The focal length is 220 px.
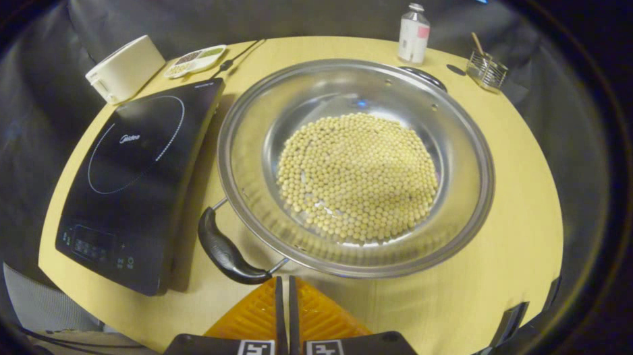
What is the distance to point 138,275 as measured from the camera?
0.452ft

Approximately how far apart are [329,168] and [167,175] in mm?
182

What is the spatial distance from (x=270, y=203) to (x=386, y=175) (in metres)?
0.131

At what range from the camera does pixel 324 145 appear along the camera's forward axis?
0.257 metres

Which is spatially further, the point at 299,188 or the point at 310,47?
the point at 310,47

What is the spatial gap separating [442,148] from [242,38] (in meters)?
0.601

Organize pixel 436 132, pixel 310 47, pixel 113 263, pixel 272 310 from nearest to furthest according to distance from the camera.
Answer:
1. pixel 272 310
2. pixel 113 263
3. pixel 436 132
4. pixel 310 47

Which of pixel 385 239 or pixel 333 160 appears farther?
pixel 333 160

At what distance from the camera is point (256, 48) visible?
469mm

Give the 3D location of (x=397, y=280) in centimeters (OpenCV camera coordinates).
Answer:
(8.5, 11.2, 18.2)

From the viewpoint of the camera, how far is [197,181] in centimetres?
24.7

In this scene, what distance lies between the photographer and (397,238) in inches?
7.71

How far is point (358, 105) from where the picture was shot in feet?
0.914

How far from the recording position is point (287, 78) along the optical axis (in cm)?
24.0

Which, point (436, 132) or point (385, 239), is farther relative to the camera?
point (436, 132)

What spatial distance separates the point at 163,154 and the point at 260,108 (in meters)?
0.133

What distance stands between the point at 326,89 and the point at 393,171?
5.74 inches

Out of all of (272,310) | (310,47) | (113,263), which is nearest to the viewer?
(272,310)

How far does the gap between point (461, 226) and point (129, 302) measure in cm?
38.8

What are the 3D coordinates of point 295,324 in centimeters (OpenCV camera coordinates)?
(-0.7, 7.8, 8.0)

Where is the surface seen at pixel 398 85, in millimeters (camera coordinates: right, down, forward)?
(110, -135, 245)

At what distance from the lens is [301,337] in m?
0.069

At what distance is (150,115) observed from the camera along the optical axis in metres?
0.253
